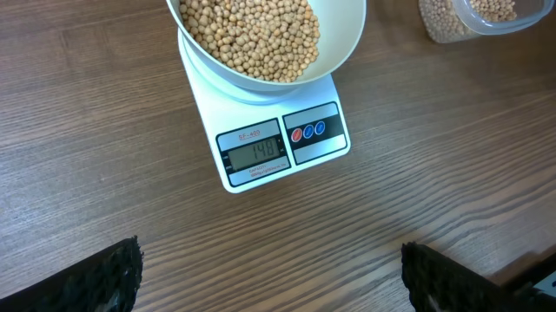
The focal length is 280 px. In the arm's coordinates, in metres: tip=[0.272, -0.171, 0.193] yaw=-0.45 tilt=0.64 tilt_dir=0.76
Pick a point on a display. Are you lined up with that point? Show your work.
Display: pixel (249, 155)
Going straight down, the gripper lands at: (226, 214)
Error right in the image ≈ 0.020 m
Error up in the image ≈ 0.061 m
Image right, in the arm's axes = (cos(yaw), sin(yaw)) = (cos(-0.45), sin(-0.45)) = (0.900, -0.435)
Image up, in the arm's axes = (-sin(yaw), cos(yaw)) = (0.435, 0.900)
Move = error right × image right + error up × image up = 0.020 × (0.900, -0.435) + 0.061 × (0.435, 0.900) = (0.045, 0.046) m
Goal = tip + move = (0.272, -0.171) + (0.045, 0.046) = (0.317, -0.125) m
Distance to move = √(0.045² + 0.046²) = 0.064 m
Lined up (within 0.02 m)? 0.064 ≥ 0.02, so no
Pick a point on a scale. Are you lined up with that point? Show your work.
Scale: pixel (276, 131)
Going straight down, the gripper lands at: (226, 214)
Error right in the image ≈ 0.047 m
Error up in the image ≈ 0.087 m
Image right, in the arm's axes = (cos(yaw), sin(yaw)) = (cos(-0.45), sin(-0.45)) = (0.900, -0.435)
Image up, in the arm's axes = (-sin(yaw), cos(yaw)) = (0.435, 0.900)
Move = error right × image right + error up × image up = 0.047 × (0.900, -0.435) + 0.087 × (0.435, 0.900) = (0.080, 0.058) m
Goal = tip + move = (0.272, -0.171) + (0.080, 0.058) = (0.352, -0.113) m
Distance to move = √(0.080² + 0.058²) = 0.099 m
Lined up (within 0.02 m)? 0.099 ≥ 0.02, so no
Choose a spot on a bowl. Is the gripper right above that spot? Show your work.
Bowl: pixel (340, 14)
Going straight down, the gripper lands at: (226, 214)
Error right in the image ≈ 0.094 m
Error up in the image ≈ 0.193 m
Image right, in the arm's axes = (cos(yaw), sin(yaw)) = (cos(-0.45), sin(-0.45)) = (0.900, -0.435)
Image up, in the arm's axes = (-sin(yaw), cos(yaw)) = (0.435, 0.900)
Move = error right × image right + error up × image up = 0.094 × (0.900, -0.435) + 0.193 × (0.435, 0.900) = (0.169, 0.133) m
Goal = tip + move = (0.272, -0.171) + (0.169, 0.133) = (0.441, -0.038) m
Distance to move = √(0.169² + 0.133²) = 0.215 m
Lined up (within 0.02 m)? 0.215 ≥ 0.02, so no
